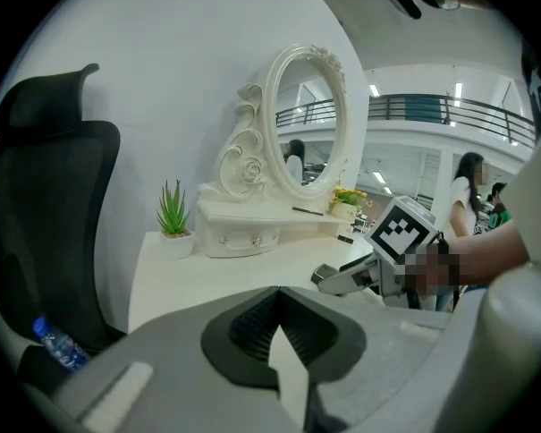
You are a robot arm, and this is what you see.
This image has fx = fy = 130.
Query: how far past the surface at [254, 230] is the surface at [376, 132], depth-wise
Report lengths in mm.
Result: 1781 millimeters
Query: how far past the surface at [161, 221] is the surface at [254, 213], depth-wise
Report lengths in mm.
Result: 92 millimeters
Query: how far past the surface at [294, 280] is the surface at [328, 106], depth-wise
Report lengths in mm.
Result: 2959 millimeters
